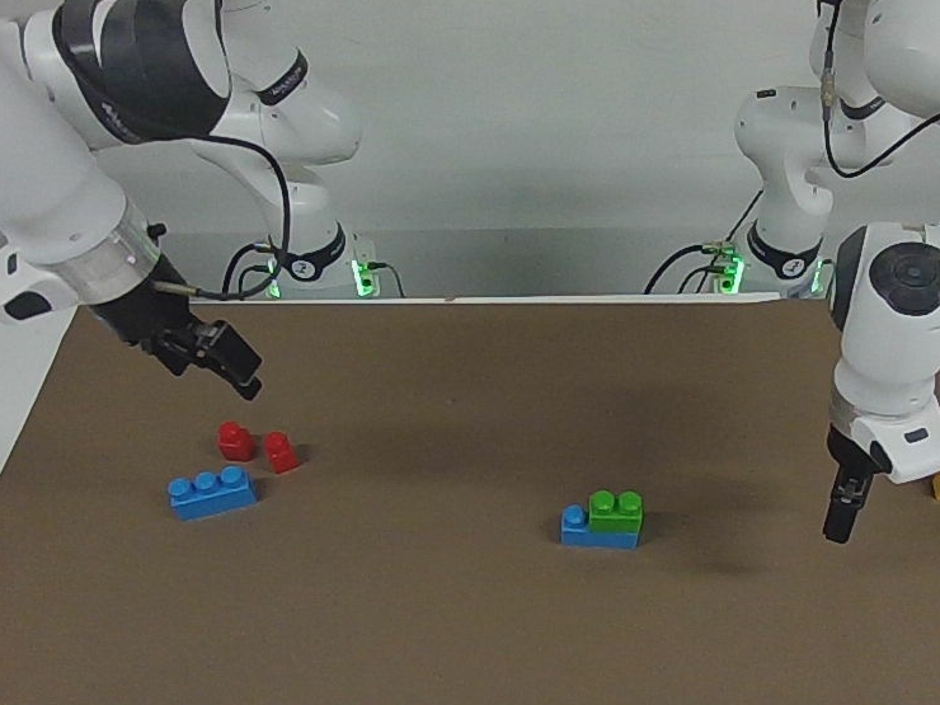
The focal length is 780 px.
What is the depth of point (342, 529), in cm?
99.7
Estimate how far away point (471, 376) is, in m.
1.152
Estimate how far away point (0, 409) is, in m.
1.100
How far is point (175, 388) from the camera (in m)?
1.134
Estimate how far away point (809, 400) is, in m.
1.134
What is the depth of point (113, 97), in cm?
53.9
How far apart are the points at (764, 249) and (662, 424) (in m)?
0.420
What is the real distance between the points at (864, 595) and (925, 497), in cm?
18.6
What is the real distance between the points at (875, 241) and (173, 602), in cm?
86.3
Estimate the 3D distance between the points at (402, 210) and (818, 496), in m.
1.250
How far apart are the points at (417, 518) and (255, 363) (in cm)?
35.7
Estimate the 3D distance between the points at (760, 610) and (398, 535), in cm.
45.9
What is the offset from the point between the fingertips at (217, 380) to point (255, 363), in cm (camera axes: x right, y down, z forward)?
6.2, -0.9, -6.3
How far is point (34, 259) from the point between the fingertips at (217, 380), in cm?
22.5
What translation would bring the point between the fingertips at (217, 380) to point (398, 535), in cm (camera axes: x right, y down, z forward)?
13.3, 17.7, 22.4
